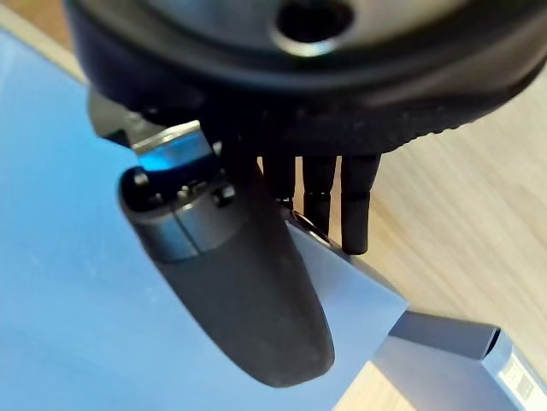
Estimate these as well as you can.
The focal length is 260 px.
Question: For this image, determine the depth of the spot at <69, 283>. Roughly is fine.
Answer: It's roughly 82 millimetres from the lens.

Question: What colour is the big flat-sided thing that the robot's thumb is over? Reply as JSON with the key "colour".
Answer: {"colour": "blue"}

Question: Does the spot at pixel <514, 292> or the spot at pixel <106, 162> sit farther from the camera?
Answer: The spot at pixel <514, 292>, I'd say.

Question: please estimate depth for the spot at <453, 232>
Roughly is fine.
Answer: About 212 millimetres.

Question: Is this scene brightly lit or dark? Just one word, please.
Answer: Bright

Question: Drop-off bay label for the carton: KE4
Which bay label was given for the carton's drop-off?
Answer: Bay KE4

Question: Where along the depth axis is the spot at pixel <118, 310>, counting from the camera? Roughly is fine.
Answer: 89 millimetres from the camera.

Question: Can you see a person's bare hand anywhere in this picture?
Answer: No, there's no bare human hand in view.

